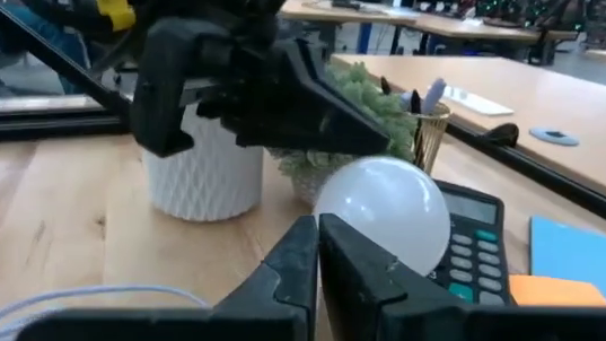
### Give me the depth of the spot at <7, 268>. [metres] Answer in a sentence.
Seen from the camera, the spot at <7, 268> lies at a depth of 0.273 metres.

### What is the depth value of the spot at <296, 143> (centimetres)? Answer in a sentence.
The spot at <296, 143> is at a depth of 20.0 centimetres.

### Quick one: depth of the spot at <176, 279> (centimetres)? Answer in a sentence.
The spot at <176, 279> has a depth from the camera of 28.5 centimetres.

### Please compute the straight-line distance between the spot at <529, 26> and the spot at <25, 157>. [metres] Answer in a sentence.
The actual distance between the spot at <529, 26> and the spot at <25, 157> is close to 3.065 metres.

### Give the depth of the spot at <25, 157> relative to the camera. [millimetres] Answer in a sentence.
From the lens, the spot at <25, 157> is about 423 millimetres away.

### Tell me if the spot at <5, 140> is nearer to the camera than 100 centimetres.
yes

